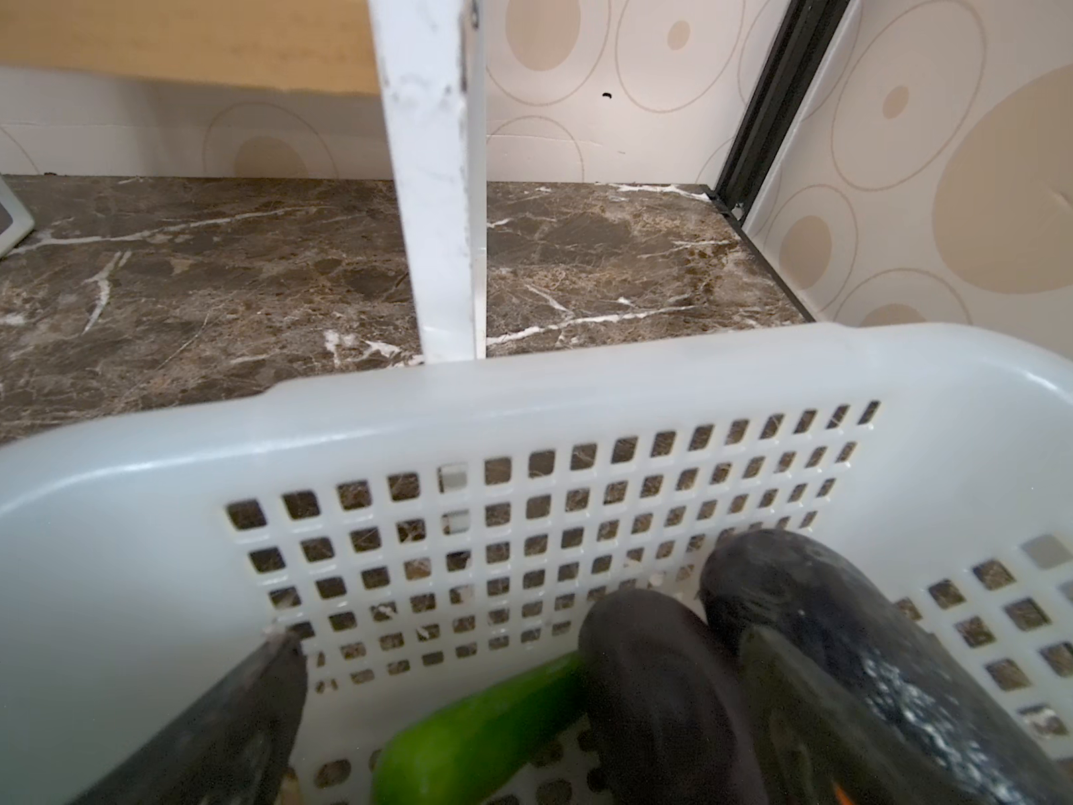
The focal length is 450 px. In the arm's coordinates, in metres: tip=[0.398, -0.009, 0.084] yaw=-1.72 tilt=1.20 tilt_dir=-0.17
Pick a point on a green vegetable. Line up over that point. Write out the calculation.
Green vegetable: pixel (477, 726)
Going straight down, the gripper lands at: (506, 699)
Offset right in the picture ≈ -0.008 m
Offset up in the picture ≈ -0.006 m
Picture right, in the arm's axes = (cos(yaw), sin(yaw)) = (cos(-1.72), sin(-1.72)) = (-0.149, -0.989)
Picture up, in the arm's axes = (-sin(yaw), cos(yaw)) = (0.989, -0.149)
Move = offset right × picture right + offset up × picture up = -0.008 × (-0.149, -0.989) + (-0.006) × (0.989, -0.149) = (-0.005, 0.009) m
Target = tip + move = (0.398, -0.009) + (-0.005, 0.009) = (0.393, 0.000) m
Length of the move = √((-0.005)² + 0.009²) = 0.010 m
Already lined up (within 0.02 m)? 0.010 < 0.02, so yes
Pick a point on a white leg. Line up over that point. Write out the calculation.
White leg: pixel (437, 209)
Going straight down, the gripper lands at: (506, 699)
Offset right in the picture ≈ -0.018 m
Offset up in the picture ≈ 0.047 m
Picture right, in the arm's axes = (cos(yaw), sin(yaw)) = (cos(-1.72), sin(-1.72)) = (-0.149, -0.989)
Picture up, in the arm's axes = (-sin(yaw), cos(yaw)) = (0.989, -0.149)
Move = offset right × picture right + offset up × picture up = -0.018 × (-0.149, -0.989) + 0.047 × (0.989, -0.149) = (0.049, 0.011) m
Target = tip + move = (0.398, -0.009) + (0.049, 0.011) = (0.447, 0.002) m
Length of the move = √(0.049² + 0.011²) = 0.050 m
Already lined up (within 0.02 m)? 0.050 ≥ 0.02, so no
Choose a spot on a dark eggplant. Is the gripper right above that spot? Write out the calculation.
Dark eggplant: pixel (645, 682)
Going straight down, the gripper lands at: (506, 699)
Offset right in the picture ≈ 0.032 m
Offset up in the picture ≈ 0.000 m
Picture right, in the arm's axes = (cos(yaw), sin(yaw)) = (cos(-1.72), sin(-1.72)) = (-0.149, -0.989)
Picture up, in the arm's axes = (-sin(yaw), cos(yaw)) = (0.989, -0.149)
Move = offset right × picture right + offset up × picture up = 0.032 × (-0.149, -0.989) + 0.000 × (0.989, -0.149) = (-0.005, -0.032) m
Target = tip + move = (0.398, -0.009) + (-0.005, -0.032) = (0.393, -0.041) m
Length of the move = √((-0.005)² + (-0.032)²) = 0.032 m
Lined up (within 0.02 m)? 0.032 ≥ 0.02, so no
